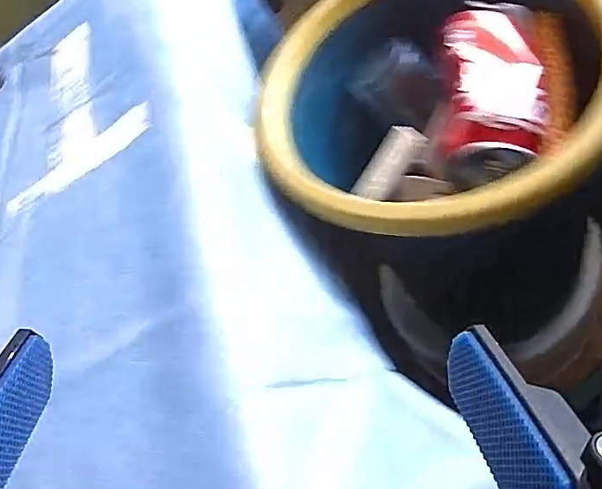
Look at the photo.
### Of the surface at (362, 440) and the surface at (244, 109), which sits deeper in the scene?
The surface at (244, 109)

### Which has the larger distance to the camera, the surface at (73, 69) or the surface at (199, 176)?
The surface at (73, 69)

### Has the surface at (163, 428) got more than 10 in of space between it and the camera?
No

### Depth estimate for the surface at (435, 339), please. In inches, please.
18.2 in

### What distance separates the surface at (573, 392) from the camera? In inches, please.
18.8 in

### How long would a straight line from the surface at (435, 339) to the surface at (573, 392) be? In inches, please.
6.7 in

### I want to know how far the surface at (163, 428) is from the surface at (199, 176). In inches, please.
4.9 in

